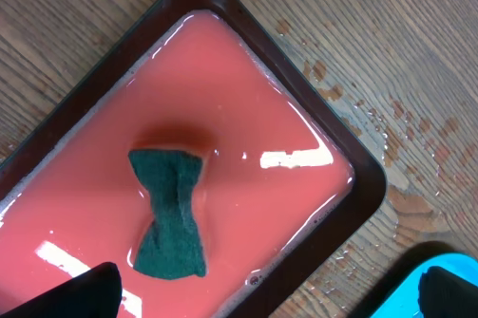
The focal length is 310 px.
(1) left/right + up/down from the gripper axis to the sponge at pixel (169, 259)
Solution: Left: 6.7 cm, down: 7.1 cm.
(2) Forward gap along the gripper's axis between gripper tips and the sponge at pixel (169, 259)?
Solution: 8.7 cm.
